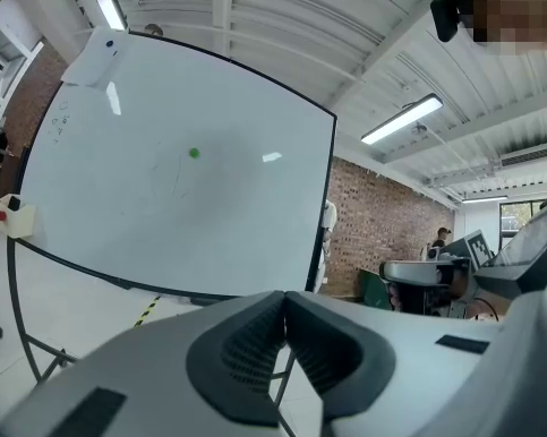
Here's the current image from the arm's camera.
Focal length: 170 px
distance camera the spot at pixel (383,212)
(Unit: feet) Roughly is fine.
10
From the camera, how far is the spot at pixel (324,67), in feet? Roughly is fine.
5
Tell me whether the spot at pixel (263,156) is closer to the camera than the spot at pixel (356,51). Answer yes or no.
yes
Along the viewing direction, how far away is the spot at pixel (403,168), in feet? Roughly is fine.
11
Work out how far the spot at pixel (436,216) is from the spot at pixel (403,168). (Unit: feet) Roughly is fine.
6
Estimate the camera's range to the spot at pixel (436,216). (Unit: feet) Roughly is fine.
11
